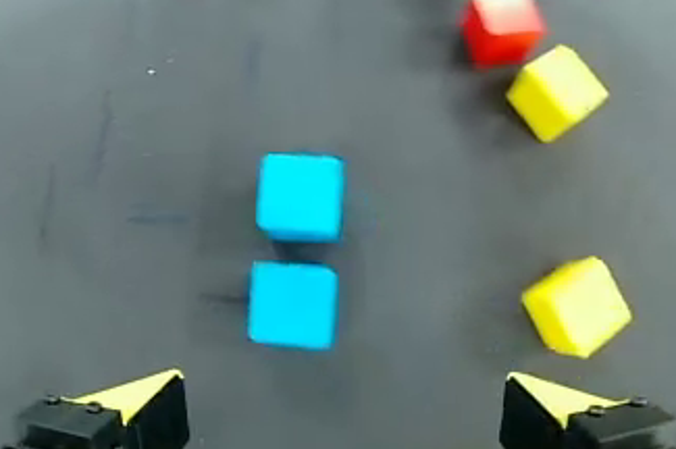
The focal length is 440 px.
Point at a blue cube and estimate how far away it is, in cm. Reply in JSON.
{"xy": [292, 298], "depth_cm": 16.8}
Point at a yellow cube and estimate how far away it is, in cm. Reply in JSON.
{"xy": [556, 90], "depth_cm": 17.7}
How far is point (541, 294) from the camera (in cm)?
16.9
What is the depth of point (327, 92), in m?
0.213
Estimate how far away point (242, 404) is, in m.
0.186
